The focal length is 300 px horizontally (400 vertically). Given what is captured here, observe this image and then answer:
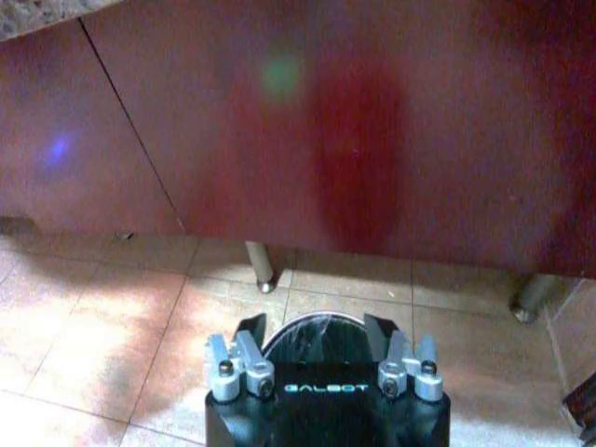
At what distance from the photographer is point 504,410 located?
1.941 feet

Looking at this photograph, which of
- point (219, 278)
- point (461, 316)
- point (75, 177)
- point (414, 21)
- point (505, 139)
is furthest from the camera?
point (219, 278)

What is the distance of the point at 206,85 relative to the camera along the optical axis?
414mm

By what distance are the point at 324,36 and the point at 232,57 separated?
119mm

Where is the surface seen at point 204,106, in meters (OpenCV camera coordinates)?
(-0.139, -0.135, 0.437)

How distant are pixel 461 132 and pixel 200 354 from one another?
643 mm

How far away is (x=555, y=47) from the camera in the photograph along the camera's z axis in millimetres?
309

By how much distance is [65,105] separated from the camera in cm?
48.7

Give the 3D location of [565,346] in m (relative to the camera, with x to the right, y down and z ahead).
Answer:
(0.524, 0.171, 0.600)

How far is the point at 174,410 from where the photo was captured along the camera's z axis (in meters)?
0.67

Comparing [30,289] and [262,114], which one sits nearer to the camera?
[262,114]

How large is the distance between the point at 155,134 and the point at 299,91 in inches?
9.84

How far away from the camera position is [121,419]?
0.67m

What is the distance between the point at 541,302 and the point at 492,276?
0.11 metres

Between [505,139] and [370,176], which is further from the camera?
[370,176]

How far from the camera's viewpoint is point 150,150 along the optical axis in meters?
0.51

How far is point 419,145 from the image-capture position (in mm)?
409
